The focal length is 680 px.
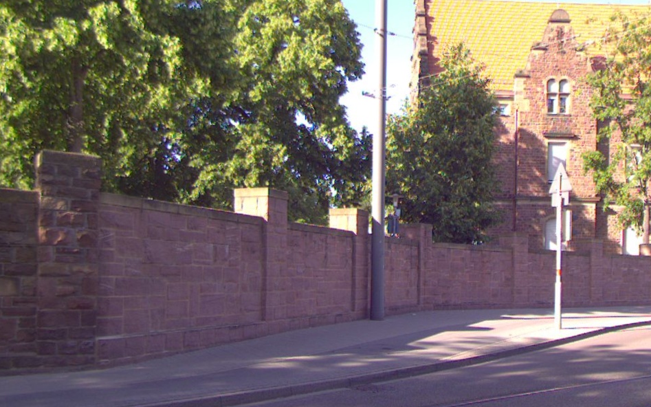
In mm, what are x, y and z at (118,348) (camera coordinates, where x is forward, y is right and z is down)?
(9566, -2868, 1948)

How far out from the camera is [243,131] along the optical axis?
107 ft

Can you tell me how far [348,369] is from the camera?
9190mm

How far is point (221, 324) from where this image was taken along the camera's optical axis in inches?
459

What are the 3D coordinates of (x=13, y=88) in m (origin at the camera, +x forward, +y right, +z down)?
(18.34, -7.88, -2.77)

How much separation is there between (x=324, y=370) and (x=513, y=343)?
5.22 metres

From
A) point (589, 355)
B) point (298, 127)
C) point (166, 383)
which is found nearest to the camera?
point (166, 383)

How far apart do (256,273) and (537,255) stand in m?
15.1

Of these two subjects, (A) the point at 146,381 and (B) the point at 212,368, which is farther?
(B) the point at 212,368

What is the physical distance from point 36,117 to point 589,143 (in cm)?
3468

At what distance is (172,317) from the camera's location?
1078cm

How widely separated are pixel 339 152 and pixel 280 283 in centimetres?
2099

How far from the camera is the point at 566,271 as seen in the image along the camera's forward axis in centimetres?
2579

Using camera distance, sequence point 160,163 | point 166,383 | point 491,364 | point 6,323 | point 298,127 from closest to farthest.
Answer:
point 166,383 < point 6,323 < point 491,364 < point 298,127 < point 160,163

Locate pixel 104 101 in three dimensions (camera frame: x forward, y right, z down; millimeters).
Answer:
(21193, -6510, -2874)

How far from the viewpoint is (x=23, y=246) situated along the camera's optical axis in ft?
29.7

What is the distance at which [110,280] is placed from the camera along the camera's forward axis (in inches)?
377

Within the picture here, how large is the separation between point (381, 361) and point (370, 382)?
3.17ft

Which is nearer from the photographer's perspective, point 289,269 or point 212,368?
point 212,368

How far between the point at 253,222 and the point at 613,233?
3622 cm

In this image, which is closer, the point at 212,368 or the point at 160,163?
the point at 212,368

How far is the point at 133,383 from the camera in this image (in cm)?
798

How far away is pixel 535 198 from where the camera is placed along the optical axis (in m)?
42.6
